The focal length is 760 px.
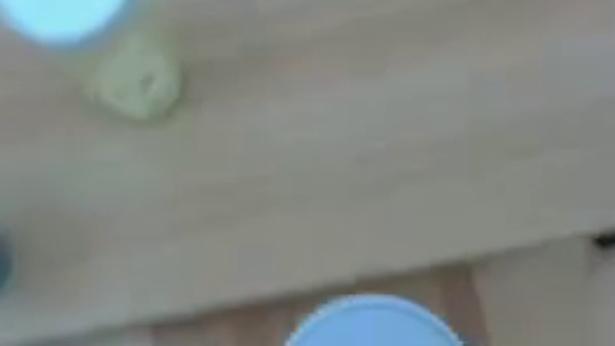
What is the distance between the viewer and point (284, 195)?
0.19m

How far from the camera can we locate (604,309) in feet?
0.75

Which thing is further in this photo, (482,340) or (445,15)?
(482,340)

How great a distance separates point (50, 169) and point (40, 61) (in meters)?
0.03

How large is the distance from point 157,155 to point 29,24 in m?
0.06

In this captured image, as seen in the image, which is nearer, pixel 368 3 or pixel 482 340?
pixel 368 3

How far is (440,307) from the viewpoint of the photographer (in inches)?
8.96

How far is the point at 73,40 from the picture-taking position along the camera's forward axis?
0.14 metres

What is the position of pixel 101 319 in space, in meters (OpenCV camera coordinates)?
(-0.051, 0.036, 0.182)

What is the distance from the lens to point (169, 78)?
0.19 meters

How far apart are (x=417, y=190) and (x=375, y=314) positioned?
0.10 meters

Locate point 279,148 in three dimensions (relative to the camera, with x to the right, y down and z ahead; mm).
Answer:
(-7, -6, 192)

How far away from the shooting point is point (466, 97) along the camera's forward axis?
19.5 cm

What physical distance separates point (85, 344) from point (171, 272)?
2.37 inches

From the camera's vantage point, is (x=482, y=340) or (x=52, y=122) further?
(x=482, y=340)

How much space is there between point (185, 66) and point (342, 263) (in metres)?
0.06

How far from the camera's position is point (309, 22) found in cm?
20.0

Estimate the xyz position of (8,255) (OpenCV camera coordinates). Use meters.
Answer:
(-0.075, 0.021, 0.185)

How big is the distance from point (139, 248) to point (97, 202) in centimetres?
1.6

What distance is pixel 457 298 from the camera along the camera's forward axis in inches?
8.98

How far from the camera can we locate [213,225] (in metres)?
0.19
